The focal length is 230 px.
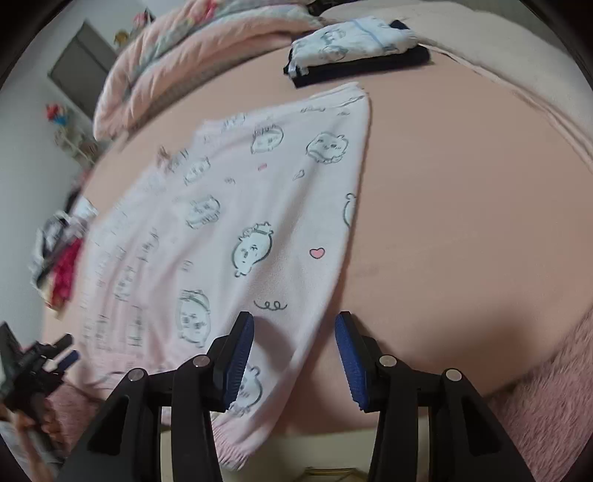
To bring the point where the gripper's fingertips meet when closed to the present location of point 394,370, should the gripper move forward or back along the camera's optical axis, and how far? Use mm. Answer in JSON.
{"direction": "back", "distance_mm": 62}

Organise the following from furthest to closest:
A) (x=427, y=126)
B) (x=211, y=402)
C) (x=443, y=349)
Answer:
(x=427, y=126) → (x=443, y=349) → (x=211, y=402)

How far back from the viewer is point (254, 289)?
14.4cm

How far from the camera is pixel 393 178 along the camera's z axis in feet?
0.545

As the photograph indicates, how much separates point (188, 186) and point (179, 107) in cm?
59.5

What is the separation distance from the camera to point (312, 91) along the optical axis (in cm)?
28.2

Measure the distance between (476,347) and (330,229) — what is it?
0.123m

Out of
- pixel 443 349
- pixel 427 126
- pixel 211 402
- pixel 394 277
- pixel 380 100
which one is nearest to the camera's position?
pixel 211 402

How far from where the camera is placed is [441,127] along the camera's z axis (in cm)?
17.0

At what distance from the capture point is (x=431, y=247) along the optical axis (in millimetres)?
133

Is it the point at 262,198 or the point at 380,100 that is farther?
the point at 380,100

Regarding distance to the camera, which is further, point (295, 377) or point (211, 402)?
point (295, 377)

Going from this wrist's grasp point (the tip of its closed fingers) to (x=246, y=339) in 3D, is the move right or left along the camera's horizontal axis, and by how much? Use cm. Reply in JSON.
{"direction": "left", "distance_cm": 2.4}

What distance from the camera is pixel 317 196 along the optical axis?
0.168m

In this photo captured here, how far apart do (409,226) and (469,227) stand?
1.81 inches

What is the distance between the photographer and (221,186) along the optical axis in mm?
215

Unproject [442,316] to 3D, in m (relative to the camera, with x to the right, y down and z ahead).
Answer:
(0.087, 0.035, 0.112)

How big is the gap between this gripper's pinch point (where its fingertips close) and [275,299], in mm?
19

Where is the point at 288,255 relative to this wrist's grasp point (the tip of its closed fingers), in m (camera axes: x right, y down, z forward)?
(-0.006, -0.037, 0.021)

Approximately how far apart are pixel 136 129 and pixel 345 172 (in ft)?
3.254

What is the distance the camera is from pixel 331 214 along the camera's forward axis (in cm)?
15.9

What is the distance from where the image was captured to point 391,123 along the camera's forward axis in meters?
0.195

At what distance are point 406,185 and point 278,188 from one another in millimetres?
103

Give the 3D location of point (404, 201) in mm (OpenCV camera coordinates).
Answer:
(81, -41, 154)

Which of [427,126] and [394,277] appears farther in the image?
[427,126]

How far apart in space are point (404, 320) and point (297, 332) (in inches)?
2.49

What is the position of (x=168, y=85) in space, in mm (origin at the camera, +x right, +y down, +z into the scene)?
(-420, -565, 514)
